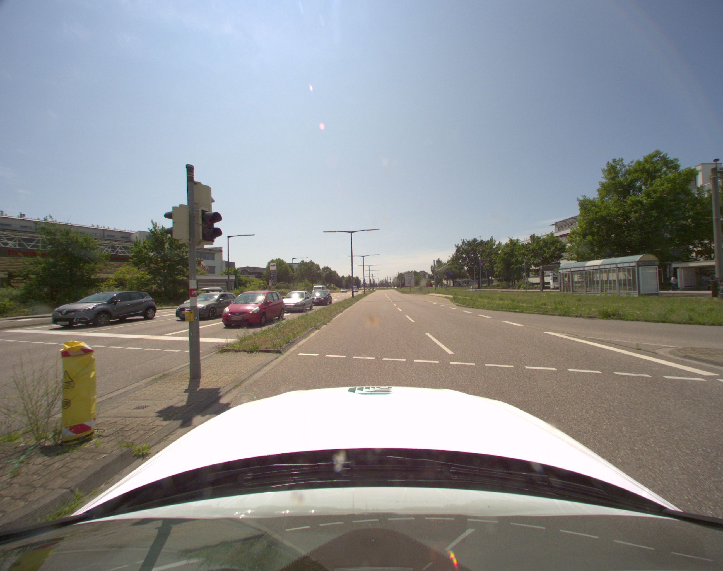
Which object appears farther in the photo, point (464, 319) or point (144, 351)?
point (464, 319)

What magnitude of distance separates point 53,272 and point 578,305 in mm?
40775

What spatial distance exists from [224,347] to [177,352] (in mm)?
1039

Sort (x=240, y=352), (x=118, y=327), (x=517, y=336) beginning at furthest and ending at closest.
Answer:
(x=118, y=327), (x=517, y=336), (x=240, y=352)

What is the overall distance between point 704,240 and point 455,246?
45.4 metres

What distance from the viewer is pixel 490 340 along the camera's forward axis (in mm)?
7526

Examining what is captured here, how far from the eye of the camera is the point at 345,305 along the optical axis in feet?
69.9

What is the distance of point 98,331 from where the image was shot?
10.7 meters

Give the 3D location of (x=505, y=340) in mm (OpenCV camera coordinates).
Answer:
(3904, 1569, 7585)

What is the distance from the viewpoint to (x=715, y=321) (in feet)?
31.3

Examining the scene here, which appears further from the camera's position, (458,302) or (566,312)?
(458,302)

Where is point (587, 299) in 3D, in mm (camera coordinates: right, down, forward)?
(15494, 1040, 18945)

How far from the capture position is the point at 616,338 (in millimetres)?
7552

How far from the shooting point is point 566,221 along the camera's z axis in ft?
195

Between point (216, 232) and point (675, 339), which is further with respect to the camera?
point (675, 339)

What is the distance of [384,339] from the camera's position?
7.99 metres

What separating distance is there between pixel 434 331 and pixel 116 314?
14.8 metres

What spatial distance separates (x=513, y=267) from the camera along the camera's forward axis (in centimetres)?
5390

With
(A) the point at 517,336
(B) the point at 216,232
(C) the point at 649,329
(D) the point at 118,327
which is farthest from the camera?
(D) the point at 118,327

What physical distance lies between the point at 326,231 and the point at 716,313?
1270 inches

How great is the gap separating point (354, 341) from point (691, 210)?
4413 cm

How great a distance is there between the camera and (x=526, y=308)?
1599 cm

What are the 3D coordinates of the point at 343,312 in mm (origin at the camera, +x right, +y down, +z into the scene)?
(-1495, 1832, 17594)
